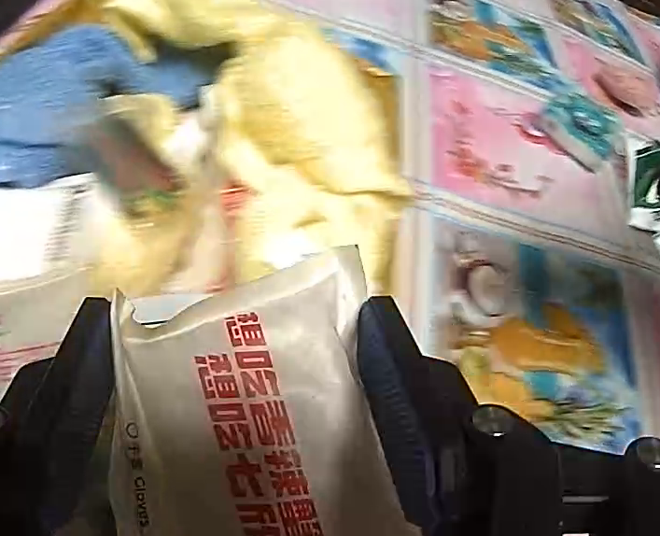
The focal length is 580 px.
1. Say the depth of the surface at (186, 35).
23.5 cm
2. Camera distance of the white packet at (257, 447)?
11.0 cm
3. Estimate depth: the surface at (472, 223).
30.8 cm
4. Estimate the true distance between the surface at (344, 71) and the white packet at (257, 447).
15.1 cm
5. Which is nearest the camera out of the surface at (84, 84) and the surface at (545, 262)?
the surface at (84, 84)
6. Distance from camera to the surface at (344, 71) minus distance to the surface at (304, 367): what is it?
9.7 cm
